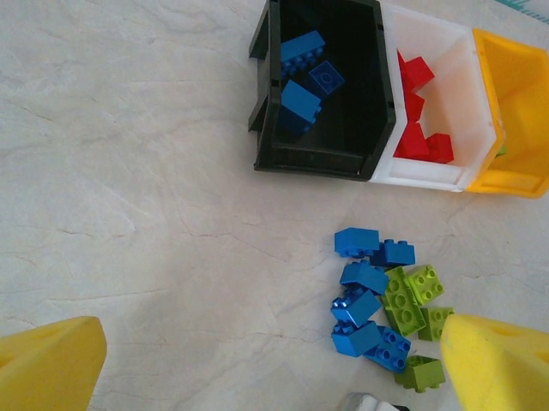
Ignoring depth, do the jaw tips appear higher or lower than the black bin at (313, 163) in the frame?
In the frame, the jaw tips appear lower than the black bin at (313, 163).
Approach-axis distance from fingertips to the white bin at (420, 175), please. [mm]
Along the tool axis, the white bin at (420, 175) sits beyond the tool tip by 260 millimetres.
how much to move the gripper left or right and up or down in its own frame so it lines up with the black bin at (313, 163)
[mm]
The sideways and vertical offset from the gripper's axis to the black bin at (313, 163) is 41 millimetres right and 31 millimetres down.
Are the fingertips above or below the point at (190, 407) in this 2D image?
The fingertips appear above the point at (190, 407) in the 2D image.
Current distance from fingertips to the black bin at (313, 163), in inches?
The distance from the fingertips to the black bin at (313, 163) is 9.5 inches.
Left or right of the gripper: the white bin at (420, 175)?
Relative to my fingers, the white bin at (420, 175) is on my right.
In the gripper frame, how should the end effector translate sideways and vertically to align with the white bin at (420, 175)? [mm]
Aligning the claw with the white bin at (420, 175) in the tool frame takes 158 millimetres right and 52 millimetres down.
